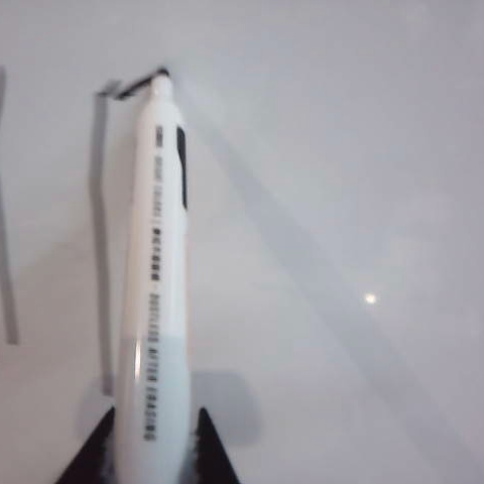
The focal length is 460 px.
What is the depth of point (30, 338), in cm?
20.8
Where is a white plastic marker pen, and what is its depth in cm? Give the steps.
Pixel: (152, 385)
Opposite edges: (126, 275), (186, 277)
Apparent span = √((186 - 126)² + (277 - 275)²) = 60 px
Physical span ≈ 1.2 cm
Distance = focal length × physical span / apparent span = 460 × 1.2 / 60 = 9.2 cm
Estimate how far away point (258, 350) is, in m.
0.177
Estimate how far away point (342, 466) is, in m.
0.186
